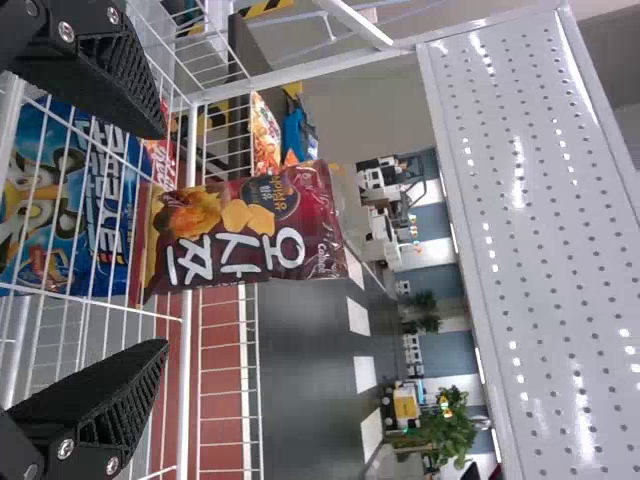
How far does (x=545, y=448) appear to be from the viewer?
362mm

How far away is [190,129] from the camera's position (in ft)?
1.982

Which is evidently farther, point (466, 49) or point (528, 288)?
point (466, 49)

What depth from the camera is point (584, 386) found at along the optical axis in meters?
0.370

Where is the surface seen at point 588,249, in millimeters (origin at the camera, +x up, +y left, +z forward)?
(-12, -276, 409)

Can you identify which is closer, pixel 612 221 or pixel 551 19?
pixel 612 221

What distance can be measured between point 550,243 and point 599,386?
0.145m

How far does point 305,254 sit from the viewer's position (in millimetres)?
451

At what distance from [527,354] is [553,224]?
0.469 ft

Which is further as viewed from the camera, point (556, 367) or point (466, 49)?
point (466, 49)

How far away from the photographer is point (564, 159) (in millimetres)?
443

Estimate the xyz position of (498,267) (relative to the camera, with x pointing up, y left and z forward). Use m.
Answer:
(-0.032, -0.188, 0.424)

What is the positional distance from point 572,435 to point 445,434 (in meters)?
6.952

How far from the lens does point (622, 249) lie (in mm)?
407

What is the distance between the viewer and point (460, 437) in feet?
20.694

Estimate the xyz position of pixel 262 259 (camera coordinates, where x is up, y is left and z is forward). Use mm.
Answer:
(-24, 68, 435)

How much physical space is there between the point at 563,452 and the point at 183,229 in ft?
1.425

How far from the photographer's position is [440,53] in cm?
52.0

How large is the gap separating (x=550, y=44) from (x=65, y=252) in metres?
0.641

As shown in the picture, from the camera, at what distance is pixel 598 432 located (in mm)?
357

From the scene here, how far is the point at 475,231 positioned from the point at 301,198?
201mm
